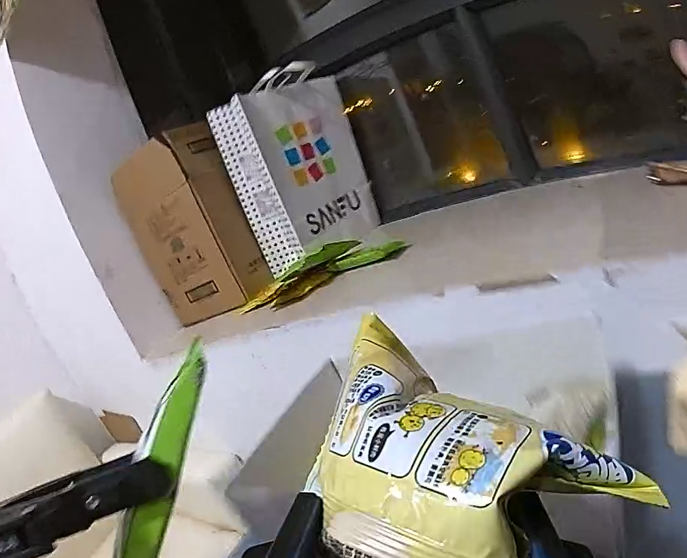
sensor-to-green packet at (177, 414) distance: 8.6 inches
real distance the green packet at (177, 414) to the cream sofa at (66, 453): 47.8 inches
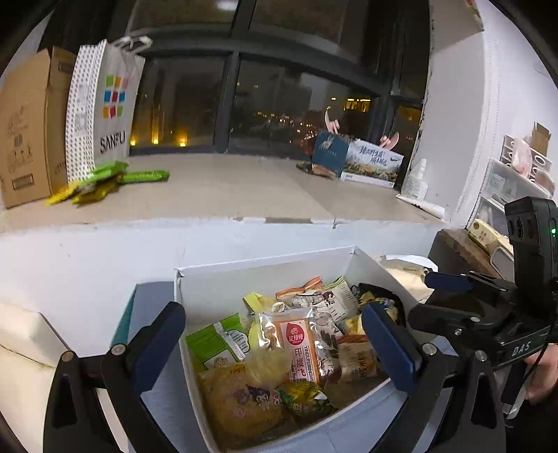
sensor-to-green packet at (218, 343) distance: 8.2 inches
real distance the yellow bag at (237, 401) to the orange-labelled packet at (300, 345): 4.0 inches
